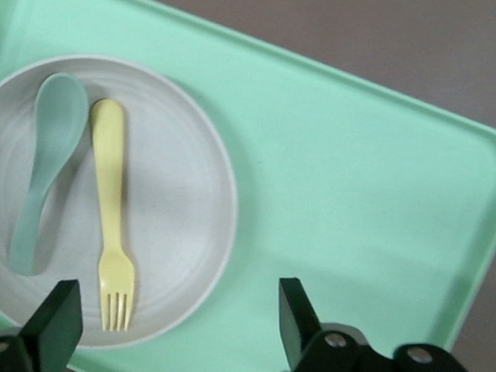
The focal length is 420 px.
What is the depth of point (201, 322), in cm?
30.0
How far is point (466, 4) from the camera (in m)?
0.275
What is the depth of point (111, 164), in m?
0.283
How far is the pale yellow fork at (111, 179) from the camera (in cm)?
29.2
